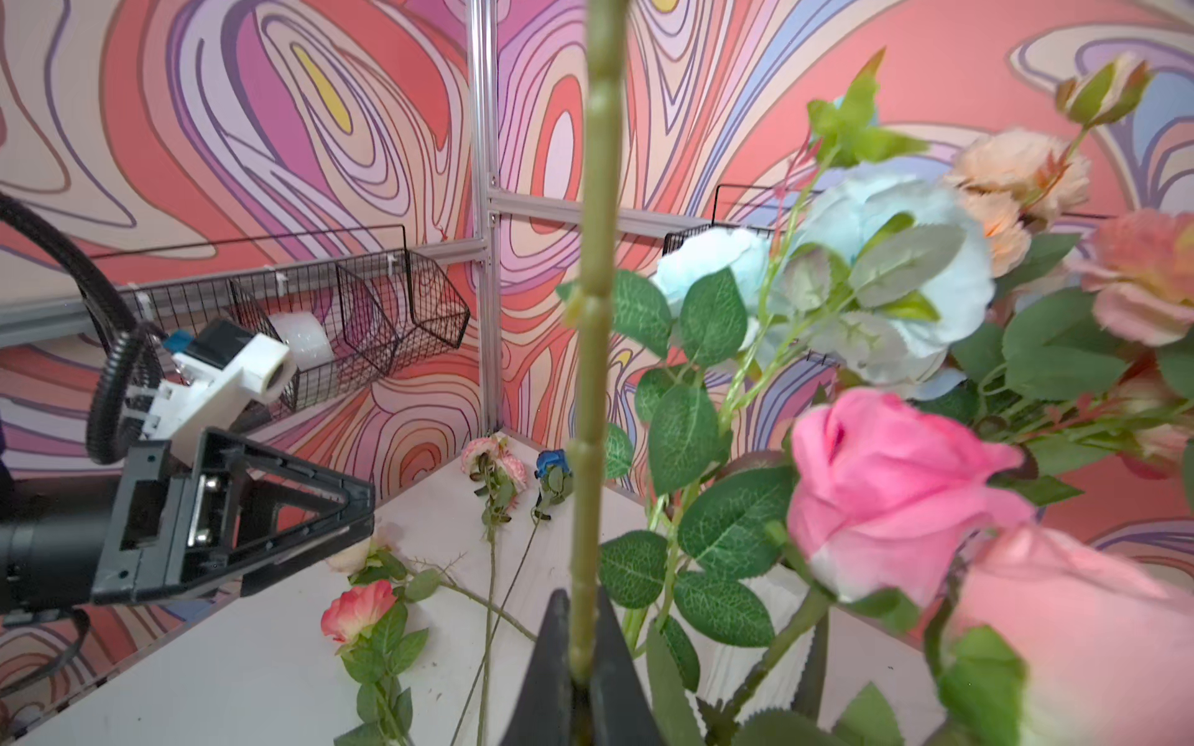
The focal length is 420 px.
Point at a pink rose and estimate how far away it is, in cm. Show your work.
Location: (893, 495)
Endpoints: (904, 593), (916, 409)
Size in pixels = √((916 - 904)² + (593 - 409)²) = 184 px
Physical size ≈ 4.6 cm
Depth = focal length · physical size / size in pixels = 420 · 4.6 / 184 = 10.5 cm
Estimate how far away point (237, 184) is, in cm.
48.2
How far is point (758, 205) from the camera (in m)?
0.56
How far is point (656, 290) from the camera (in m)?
0.17
